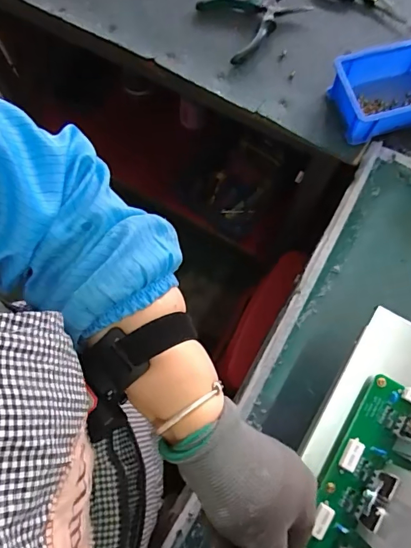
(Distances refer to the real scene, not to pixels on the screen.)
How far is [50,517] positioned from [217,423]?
0.354 feet

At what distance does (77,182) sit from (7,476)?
17.1cm

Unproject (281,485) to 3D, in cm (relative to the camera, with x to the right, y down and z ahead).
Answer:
(4.9, 13.6, 28.0)

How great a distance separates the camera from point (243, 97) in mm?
593

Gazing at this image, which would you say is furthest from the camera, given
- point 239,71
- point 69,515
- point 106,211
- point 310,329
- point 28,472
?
point 239,71

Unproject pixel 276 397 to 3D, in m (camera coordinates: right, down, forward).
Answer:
(0.078, 0.137, 0.481)

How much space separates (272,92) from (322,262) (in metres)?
0.249

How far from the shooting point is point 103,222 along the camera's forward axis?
0.275m

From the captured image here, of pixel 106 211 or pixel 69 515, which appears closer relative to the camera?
pixel 69 515

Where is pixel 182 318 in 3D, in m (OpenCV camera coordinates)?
(-0.016, 0.032, 0.303)

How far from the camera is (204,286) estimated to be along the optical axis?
4.285 ft

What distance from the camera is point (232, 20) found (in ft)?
2.102

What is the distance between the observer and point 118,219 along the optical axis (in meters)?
0.282

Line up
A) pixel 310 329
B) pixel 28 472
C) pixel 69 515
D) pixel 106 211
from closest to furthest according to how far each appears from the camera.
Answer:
pixel 28 472
pixel 69 515
pixel 106 211
pixel 310 329

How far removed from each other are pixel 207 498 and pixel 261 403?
0.210m

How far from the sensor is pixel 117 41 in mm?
630

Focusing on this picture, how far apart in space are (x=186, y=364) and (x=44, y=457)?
0.104 m

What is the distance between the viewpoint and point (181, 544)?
436 mm

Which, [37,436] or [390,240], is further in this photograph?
[390,240]

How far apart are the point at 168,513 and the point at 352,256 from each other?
35.8cm

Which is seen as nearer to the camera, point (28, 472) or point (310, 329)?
point (28, 472)

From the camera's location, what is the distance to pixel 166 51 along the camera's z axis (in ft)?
2.032

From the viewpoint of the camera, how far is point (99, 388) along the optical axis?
308 mm
